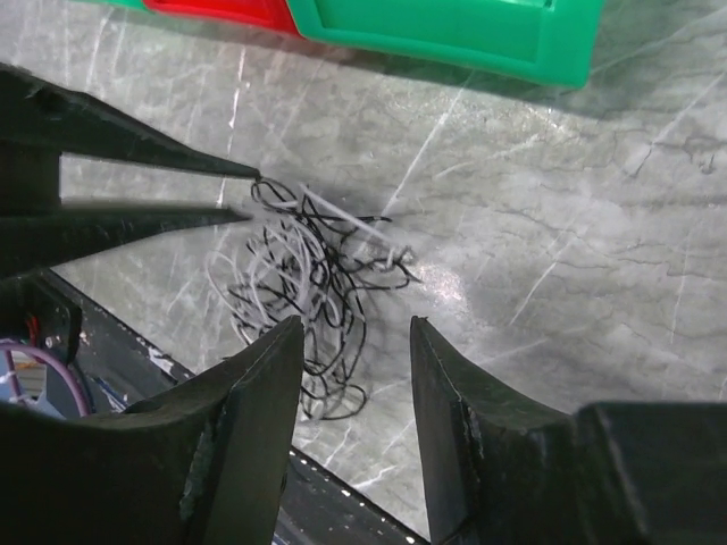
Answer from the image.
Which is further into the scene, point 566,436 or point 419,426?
Point 419,426.
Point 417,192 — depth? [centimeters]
20.4 centimeters.
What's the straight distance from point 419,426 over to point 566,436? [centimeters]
8.5 centimeters.
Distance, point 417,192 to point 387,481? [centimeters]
14.6 centimeters.
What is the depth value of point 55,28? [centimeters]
37.3 centimeters.
